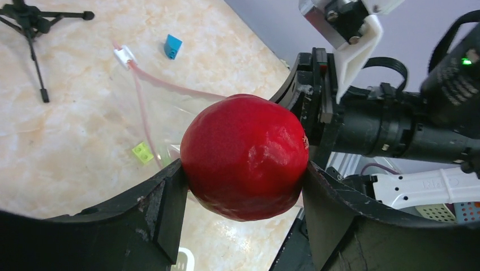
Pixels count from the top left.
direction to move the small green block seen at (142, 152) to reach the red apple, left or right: right
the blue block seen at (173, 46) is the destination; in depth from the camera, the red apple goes farther
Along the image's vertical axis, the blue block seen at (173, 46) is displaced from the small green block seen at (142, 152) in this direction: up.
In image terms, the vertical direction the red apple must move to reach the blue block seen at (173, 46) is up.
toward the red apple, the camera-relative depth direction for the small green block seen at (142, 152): closer
